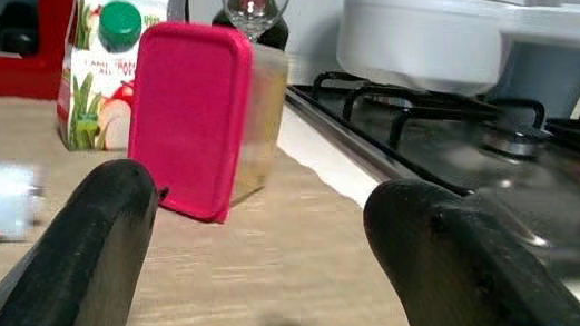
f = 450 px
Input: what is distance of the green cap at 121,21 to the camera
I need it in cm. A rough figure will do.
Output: 29 centimetres.
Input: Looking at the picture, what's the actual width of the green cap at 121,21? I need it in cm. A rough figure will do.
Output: 3 centimetres.
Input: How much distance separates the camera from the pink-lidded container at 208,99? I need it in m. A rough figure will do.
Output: 0.21 metres.
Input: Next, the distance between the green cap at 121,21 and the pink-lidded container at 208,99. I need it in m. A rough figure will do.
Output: 0.12 metres.
